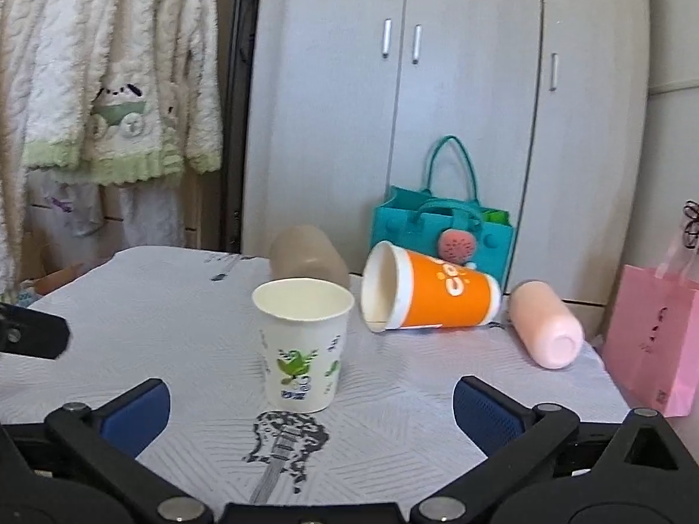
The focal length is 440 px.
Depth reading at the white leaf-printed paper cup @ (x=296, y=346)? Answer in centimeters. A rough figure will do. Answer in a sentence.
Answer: The white leaf-printed paper cup @ (x=296, y=346) appears at a camera distance of 28 cm.
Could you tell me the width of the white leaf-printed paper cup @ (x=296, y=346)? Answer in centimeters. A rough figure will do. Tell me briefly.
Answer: The white leaf-printed paper cup @ (x=296, y=346) measures 6 cm across.
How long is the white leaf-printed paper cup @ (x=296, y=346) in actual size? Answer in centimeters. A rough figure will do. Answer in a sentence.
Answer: End to end, the white leaf-printed paper cup @ (x=296, y=346) spans about 10 cm.
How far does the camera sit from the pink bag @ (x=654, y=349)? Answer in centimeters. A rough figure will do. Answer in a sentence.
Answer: The distance between the camera and the pink bag @ (x=654, y=349) comes out to 72 cm.
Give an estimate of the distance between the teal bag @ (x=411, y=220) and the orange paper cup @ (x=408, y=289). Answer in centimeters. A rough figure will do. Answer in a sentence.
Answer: The orange paper cup @ (x=408, y=289) lies at a distance from the teal bag @ (x=411, y=220) of about 50 cm.
